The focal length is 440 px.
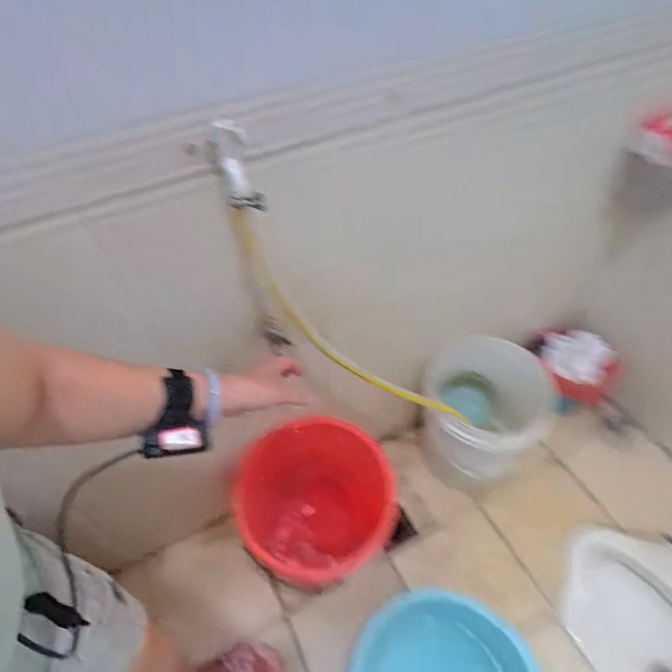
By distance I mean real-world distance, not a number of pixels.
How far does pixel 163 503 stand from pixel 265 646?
424mm

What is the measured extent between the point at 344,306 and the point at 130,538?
2.762 feet

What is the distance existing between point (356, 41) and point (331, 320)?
971 mm

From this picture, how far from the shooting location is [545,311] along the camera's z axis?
4.600 ft

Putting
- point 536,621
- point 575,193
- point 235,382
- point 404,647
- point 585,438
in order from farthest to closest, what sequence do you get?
point 585,438
point 536,621
point 404,647
point 575,193
point 235,382

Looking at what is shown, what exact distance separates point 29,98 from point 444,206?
25.69 inches

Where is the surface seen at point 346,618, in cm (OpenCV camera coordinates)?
(2.7, 70.9, 110.8)

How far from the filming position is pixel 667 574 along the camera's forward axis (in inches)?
45.28

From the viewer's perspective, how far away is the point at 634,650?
43.92 inches

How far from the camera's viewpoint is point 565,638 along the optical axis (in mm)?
1083

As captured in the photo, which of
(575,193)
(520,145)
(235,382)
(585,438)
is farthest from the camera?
(585,438)

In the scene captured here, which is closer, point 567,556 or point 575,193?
point 575,193

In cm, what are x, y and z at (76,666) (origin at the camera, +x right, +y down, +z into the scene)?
(-29.6, 37.7, 50.4)

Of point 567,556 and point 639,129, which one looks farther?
point 567,556

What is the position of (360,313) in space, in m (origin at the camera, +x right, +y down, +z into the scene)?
(0.075, -0.068, 1.352)

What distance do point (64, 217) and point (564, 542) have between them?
1333 millimetres

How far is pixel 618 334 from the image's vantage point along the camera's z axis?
1361mm

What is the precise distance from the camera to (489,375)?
1.33 m

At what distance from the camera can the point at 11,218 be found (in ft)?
1.75

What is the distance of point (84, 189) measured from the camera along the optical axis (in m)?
0.52

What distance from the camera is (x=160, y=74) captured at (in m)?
0.73

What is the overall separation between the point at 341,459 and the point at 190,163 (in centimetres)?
70.8

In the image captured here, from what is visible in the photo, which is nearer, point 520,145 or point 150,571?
point 520,145
